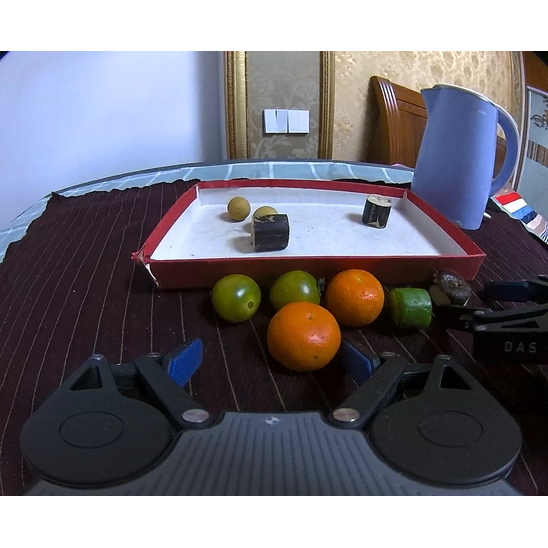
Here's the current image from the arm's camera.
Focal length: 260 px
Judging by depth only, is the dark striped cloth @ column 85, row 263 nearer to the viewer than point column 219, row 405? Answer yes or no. no
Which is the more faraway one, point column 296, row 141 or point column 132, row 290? point column 296, row 141
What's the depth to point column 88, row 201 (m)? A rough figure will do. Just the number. 0.42
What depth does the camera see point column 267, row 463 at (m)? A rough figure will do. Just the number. 0.04
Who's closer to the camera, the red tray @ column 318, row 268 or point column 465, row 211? red tray @ column 318, row 268
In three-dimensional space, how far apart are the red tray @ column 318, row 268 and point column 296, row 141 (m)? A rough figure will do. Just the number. 0.84
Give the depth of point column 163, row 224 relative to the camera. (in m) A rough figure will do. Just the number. 0.23
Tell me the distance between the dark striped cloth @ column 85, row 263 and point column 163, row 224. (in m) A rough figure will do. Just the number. 0.11
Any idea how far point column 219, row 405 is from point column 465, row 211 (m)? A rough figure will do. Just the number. 0.43
